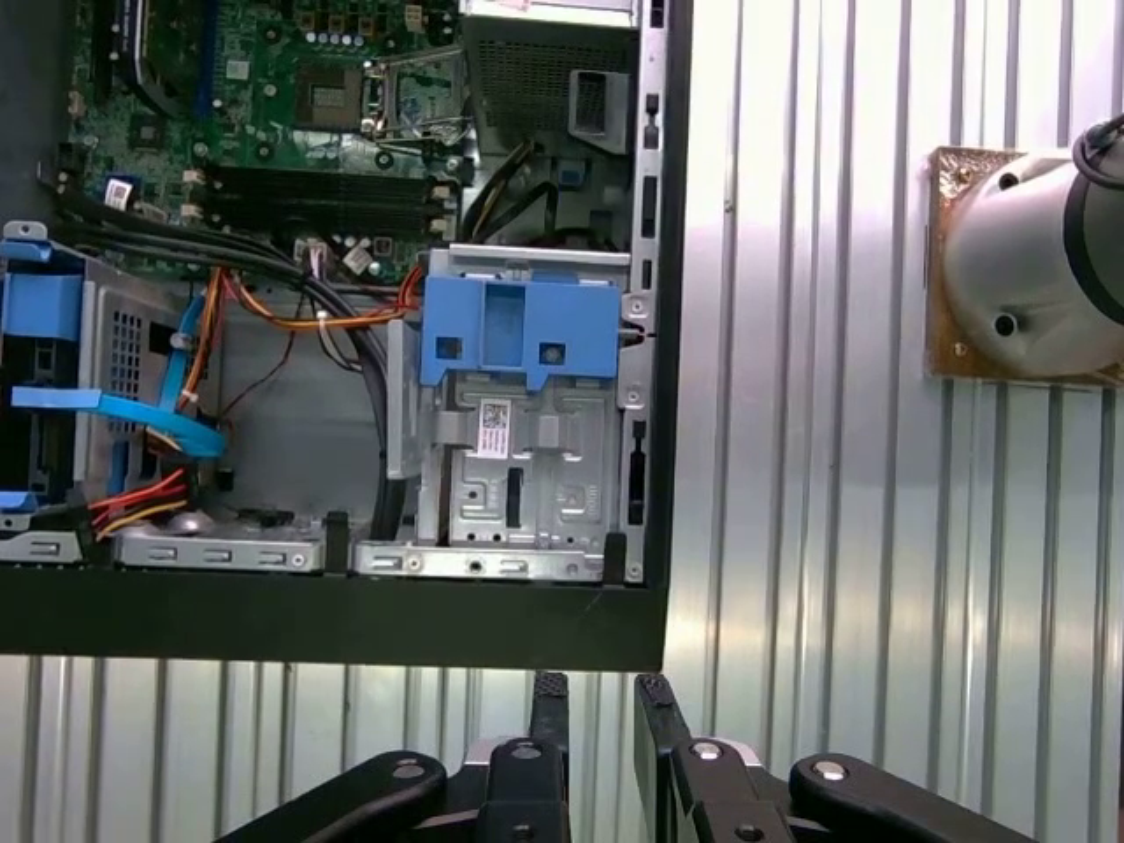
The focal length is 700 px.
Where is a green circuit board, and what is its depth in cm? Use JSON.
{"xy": [283, 83], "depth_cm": 43.4}
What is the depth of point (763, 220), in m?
0.475
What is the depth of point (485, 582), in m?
0.288
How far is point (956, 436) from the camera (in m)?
0.480
